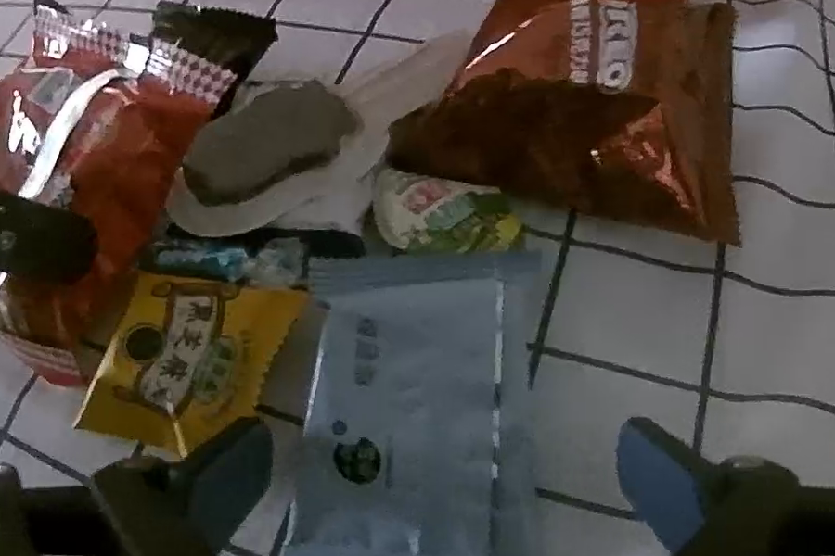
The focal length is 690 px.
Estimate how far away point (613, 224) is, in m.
0.203
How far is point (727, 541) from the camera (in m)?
0.070
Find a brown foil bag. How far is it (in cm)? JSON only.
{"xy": [593, 107], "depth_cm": 17.1}
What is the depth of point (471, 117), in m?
0.190
